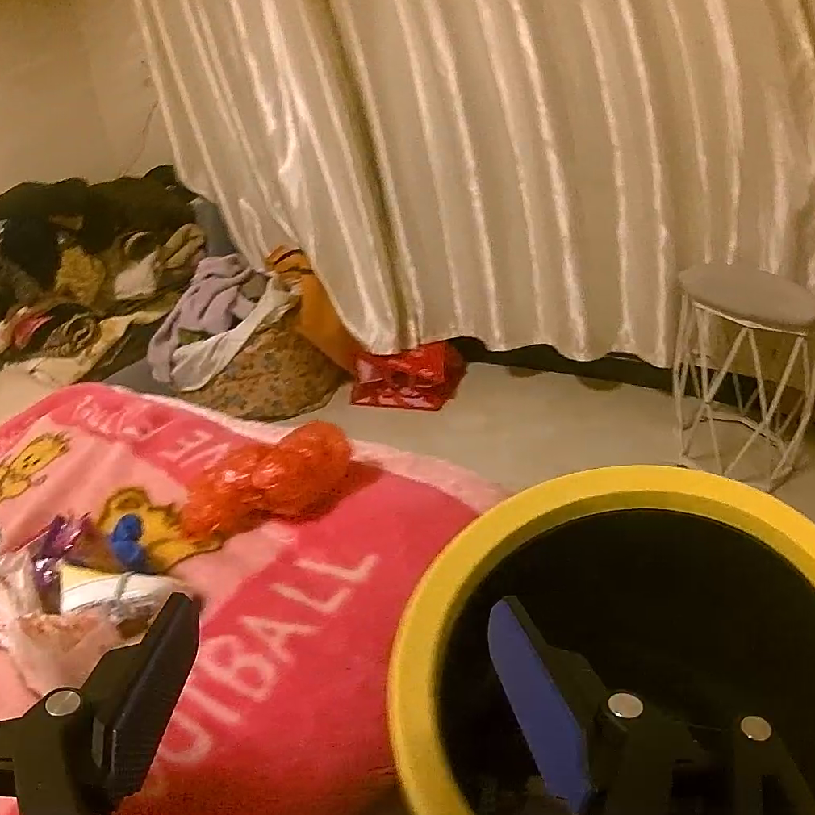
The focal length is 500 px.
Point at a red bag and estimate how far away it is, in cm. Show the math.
Location: (421, 379)
Opposite edges: (356, 370), (461, 377)
Span in pixels = √((461 - 356)² + (377 - 370)²) = 105 px
Real span ≈ 34.3 cm
Distance from the camera = focal length × real span / span in pixels = 500 × 34.3 / 105 = 163.3 cm
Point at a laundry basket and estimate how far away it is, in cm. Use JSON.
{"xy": [700, 595], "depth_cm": 25.7}
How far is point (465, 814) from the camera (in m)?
0.150
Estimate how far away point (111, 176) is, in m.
2.021
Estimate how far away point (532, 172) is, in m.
1.025
